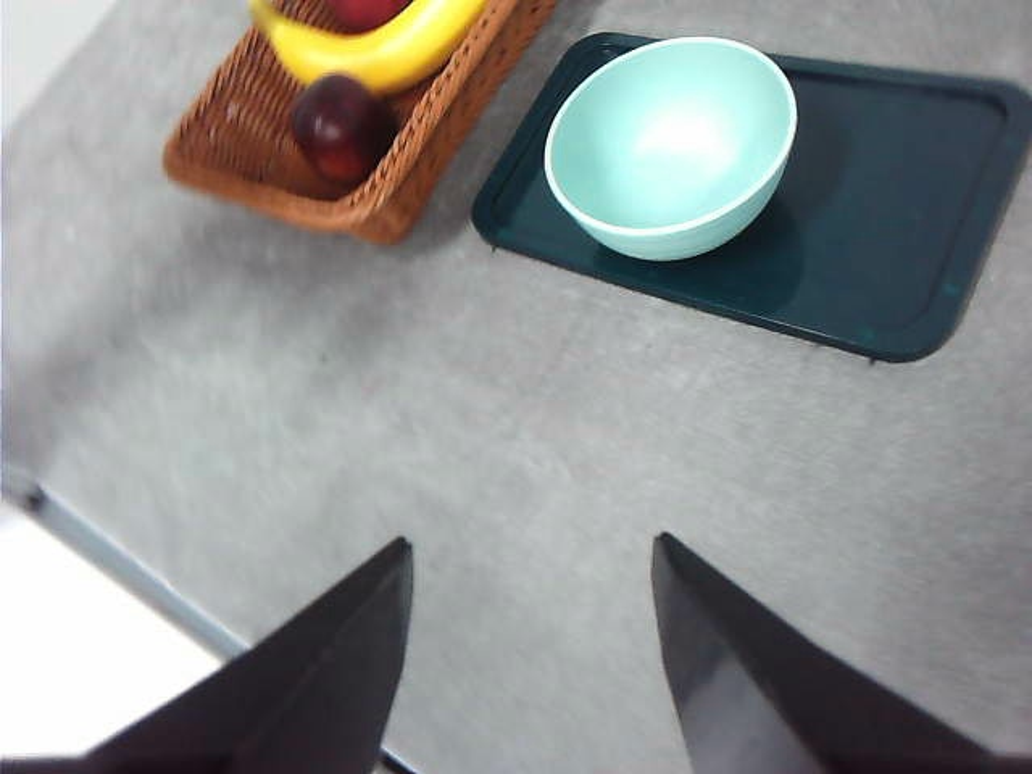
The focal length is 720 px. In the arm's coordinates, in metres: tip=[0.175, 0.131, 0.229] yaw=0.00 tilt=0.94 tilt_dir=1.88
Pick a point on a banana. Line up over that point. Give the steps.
Banana: at (379, 54)
Going straight down, the gripper lands at: (727, 698)
Gap right in the image ≈ -0.163 m
Gap up in the image ≈ 0.384 m
Image right, in the arm's axes = (cos(yaw), sin(yaw)) = (cos(0.00), sin(0.00)) = (1.000, 0.000)
Image up, in the arm's axes = (-sin(yaw), cos(yaw)) = (0.000, 1.000)
Move = gap right × image right + gap up × image up = -0.163 × (1.000, 0.000) + 0.384 × (0.000, 1.000) = (-0.163, 0.384) m
New position = tip + move = (0.175, 0.131) + (-0.163, 0.384) = (0.012, 0.515) m
Length of the move = √((-0.163)² + 0.384²) = 0.417 m
Lined up before moving (within 0.02 m)? 0.417 ≥ 0.02, so no
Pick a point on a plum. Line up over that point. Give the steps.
Plum: at (341, 128)
Going straight down, the gripper lands at: (727, 698)
Gap right in the image ≈ -0.177 m
Gap up in the image ≈ 0.314 m
Image right, in the arm's axes = (cos(yaw), sin(yaw)) = (cos(0.00), sin(0.00)) = (1.000, 0.000)
Image up, in the arm's axes = (-sin(yaw), cos(yaw)) = (0.000, 1.000)
Move = gap right × image right + gap up × image up = -0.177 × (1.000, 0.000) + 0.314 × (0.000, 1.000) = (-0.177, 0.314) m
New position = tip + move = (0.175, 0.131) + (-0.177, 0.314) = (-0.002, 0.445) m
Length of the move = √((-0.177)² + 0.314²) = 0.360 m
Lined up before moving (within 0.02 m)? 0.360 ≥ 0.02, so no
